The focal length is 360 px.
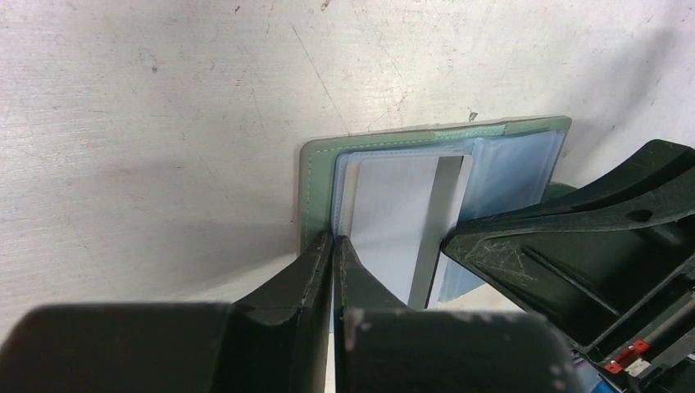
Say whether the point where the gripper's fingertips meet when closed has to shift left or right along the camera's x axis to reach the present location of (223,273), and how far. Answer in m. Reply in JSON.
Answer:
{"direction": "left", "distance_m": 0.043}

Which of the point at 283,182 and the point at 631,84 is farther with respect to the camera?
the point at 631,84

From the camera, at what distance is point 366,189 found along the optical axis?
14.5cm

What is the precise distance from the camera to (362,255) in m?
0.161

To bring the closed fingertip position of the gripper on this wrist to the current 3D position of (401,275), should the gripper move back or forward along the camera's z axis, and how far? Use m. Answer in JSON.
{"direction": "forward", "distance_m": 0.031}

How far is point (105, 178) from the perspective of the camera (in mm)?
102

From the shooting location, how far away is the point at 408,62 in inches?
5.11

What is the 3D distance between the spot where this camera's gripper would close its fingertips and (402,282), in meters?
0.054

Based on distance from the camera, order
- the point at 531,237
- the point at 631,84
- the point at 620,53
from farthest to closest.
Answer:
1. the point at 631,84
2. the point at 620,53
3. the point at 531,237

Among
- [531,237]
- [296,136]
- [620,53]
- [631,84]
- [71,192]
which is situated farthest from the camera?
[631,84]

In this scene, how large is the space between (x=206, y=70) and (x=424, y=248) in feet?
0.414

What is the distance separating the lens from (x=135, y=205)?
4.32 inches

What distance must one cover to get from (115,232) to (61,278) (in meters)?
0.022

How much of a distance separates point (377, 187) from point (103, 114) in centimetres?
9.6

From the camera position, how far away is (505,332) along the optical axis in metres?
0.031

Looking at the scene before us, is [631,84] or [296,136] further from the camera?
[631,84]

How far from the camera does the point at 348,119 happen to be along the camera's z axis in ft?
0.427

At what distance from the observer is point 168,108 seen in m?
0.100

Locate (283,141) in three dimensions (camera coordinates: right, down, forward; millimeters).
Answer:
(-21, -21, 122)

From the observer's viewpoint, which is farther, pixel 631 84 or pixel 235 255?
pixel 631 84

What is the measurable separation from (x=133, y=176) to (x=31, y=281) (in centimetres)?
4.5

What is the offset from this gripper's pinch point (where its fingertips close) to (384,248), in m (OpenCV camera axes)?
(0.023, 0.005, 0.016)

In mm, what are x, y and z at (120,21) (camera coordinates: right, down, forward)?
(-55, -44, 85)

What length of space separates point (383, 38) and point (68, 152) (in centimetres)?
10.0

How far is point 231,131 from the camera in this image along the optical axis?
0.112m

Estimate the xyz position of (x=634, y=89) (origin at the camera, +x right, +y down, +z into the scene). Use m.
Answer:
(0.177, -0.068, 0.214)

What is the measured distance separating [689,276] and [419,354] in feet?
0.588
